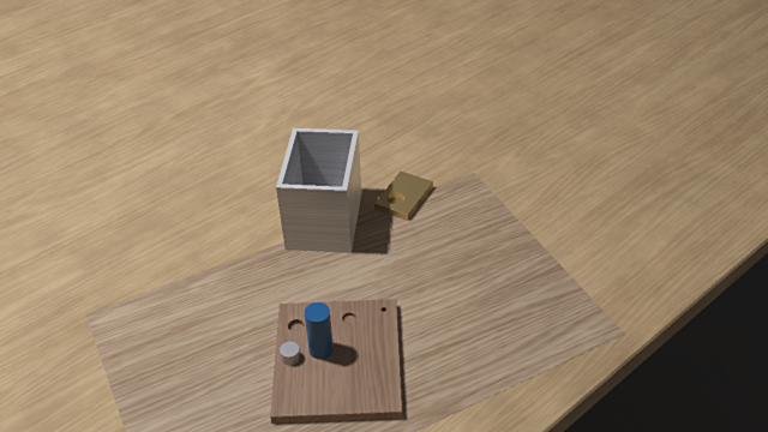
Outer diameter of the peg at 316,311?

2.2 centimetres

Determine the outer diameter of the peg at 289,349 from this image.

1.7 centimetres

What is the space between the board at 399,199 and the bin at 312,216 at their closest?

1.7 centimetres

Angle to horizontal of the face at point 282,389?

0°

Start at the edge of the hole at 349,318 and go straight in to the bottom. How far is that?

0.4 centimetres

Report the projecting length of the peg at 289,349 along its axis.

1.2 centimetres

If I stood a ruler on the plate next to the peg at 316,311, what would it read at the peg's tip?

5.2 centimetres

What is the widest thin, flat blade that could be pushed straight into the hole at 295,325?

1.5 centimetres

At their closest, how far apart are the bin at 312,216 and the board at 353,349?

7.4 centimetres

